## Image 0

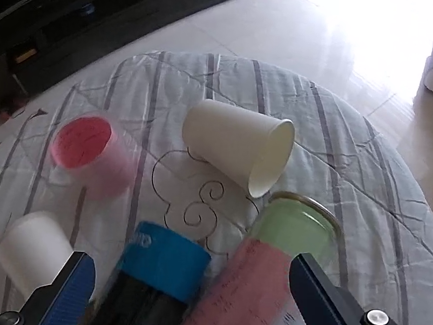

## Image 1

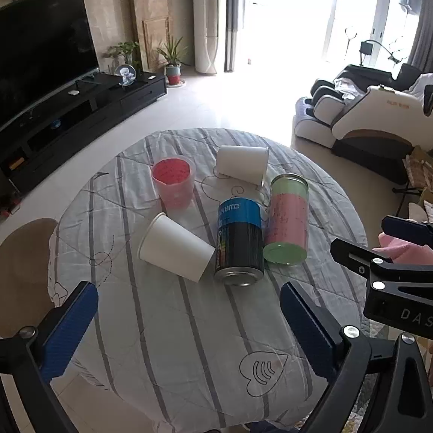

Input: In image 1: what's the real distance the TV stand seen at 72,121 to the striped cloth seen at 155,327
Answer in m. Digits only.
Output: 1.606
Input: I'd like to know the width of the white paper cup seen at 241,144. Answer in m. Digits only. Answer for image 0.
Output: 0.060
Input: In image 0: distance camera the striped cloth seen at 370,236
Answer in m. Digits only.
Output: 0.238
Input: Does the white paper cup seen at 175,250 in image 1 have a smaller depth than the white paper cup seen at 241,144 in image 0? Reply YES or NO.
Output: NO
